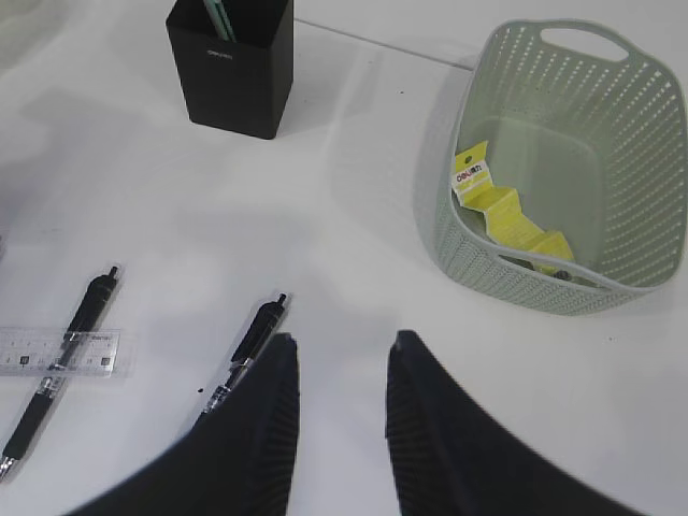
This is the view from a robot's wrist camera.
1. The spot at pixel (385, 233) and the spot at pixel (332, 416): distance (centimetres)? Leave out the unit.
14.5
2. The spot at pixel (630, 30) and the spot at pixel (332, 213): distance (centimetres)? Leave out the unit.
37.7
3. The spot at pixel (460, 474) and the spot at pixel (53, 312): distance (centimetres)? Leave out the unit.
37.0
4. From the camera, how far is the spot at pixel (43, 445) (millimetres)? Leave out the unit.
329
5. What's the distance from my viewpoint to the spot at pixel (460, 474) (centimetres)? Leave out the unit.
6.7
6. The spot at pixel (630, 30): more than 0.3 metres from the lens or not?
yes
